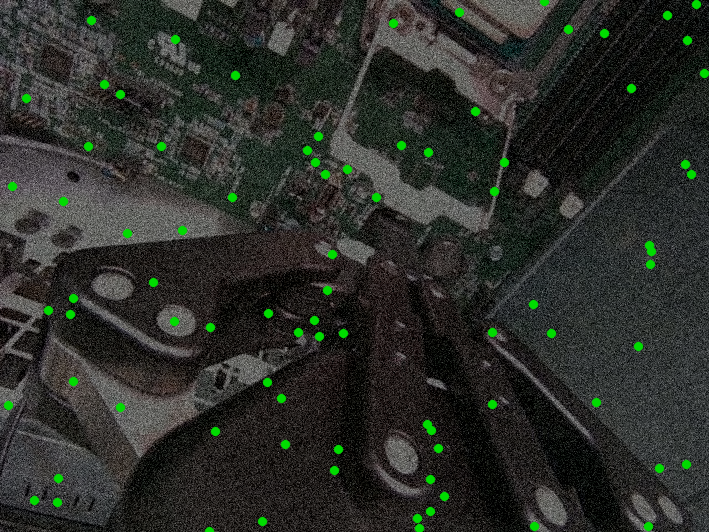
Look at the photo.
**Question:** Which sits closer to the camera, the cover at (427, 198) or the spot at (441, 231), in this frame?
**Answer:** the cover at (427, 198)

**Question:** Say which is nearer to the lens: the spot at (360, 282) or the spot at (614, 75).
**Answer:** the spot at (360, 282)

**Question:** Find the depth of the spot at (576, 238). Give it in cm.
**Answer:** 20.0cm

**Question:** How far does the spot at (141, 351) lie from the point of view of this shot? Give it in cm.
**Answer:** 6.3cm

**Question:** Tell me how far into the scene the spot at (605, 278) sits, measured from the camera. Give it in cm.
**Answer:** 17.6cm

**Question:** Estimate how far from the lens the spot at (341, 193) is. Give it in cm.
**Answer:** 20.0cm

